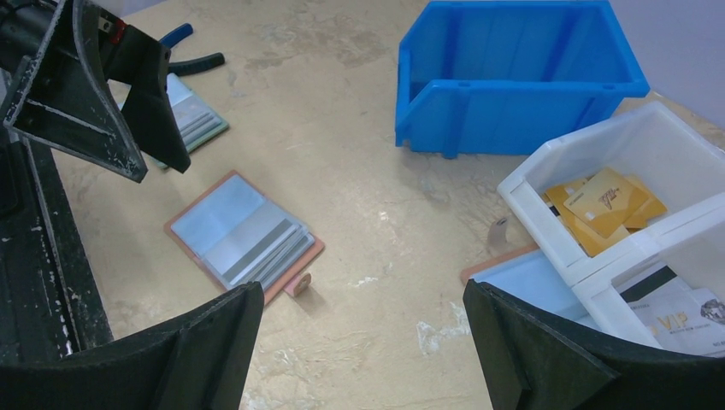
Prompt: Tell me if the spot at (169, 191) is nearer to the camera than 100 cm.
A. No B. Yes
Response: B

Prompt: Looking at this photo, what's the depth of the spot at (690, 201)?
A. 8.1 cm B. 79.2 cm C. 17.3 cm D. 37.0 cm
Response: D

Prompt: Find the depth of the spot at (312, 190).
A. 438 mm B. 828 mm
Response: A

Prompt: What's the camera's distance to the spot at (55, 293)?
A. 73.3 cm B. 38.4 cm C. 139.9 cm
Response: B

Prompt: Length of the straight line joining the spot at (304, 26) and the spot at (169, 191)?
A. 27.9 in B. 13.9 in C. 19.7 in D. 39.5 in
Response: B

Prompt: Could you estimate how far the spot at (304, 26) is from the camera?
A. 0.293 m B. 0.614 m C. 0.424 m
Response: B

